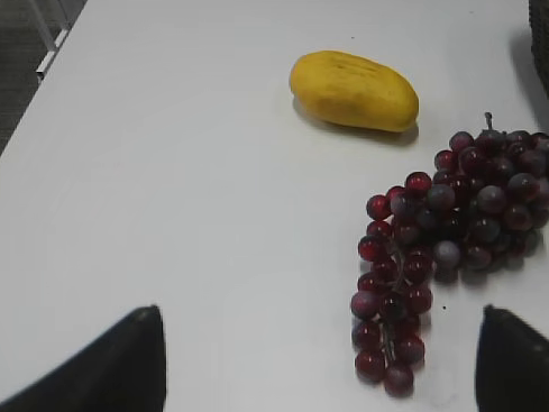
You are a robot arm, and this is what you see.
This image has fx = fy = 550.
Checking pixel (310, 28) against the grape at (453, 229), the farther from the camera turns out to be pixel (310, 28).
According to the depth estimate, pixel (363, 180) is 43.5 centimetres from the camera.
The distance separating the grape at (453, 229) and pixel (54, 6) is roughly 54.0 centimetres.
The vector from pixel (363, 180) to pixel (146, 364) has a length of 34.3 centimetres.
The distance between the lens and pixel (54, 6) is 66.4 centimetres.
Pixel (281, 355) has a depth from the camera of 34.8 centimetres.
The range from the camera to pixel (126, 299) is 38.2 centimetres.
